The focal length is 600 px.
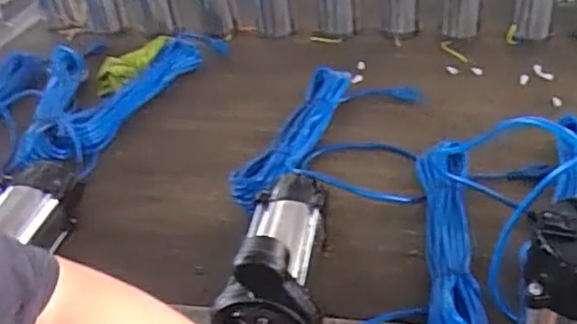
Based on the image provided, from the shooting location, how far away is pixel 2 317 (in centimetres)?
31.6

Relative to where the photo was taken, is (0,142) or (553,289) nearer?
(553,289)

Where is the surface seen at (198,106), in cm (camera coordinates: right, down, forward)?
(-17.3, -10.7, 118.6)

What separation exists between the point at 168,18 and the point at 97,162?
1.832 feet

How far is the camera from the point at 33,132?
109.7 centimetres

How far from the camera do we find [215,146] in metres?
1.06

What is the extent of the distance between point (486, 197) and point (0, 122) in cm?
87.8

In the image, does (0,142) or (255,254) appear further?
(0,142)

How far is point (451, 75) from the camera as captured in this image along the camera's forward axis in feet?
3.83

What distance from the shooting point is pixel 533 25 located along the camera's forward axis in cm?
119.0

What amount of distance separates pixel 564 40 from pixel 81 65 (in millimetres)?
1017

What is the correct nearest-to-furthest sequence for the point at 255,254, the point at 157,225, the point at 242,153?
the point at 255,254 → the point at 157,225 → the point at 242,153

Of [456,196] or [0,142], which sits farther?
[0,142]

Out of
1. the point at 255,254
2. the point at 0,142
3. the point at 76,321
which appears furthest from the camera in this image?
the point at 0,142

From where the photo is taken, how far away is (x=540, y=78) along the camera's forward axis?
3.577ft

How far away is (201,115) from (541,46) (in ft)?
2.32

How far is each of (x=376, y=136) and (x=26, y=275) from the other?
753 millimetres

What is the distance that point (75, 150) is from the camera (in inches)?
40.79

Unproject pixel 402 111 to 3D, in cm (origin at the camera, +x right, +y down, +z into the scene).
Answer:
(20.4, -9.0, 106.0)

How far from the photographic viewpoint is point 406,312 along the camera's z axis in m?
0.70

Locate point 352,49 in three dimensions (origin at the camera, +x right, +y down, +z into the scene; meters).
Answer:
(0.140, -0.243, 1.299)

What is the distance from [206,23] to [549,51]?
821 mm

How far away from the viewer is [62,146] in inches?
41.39
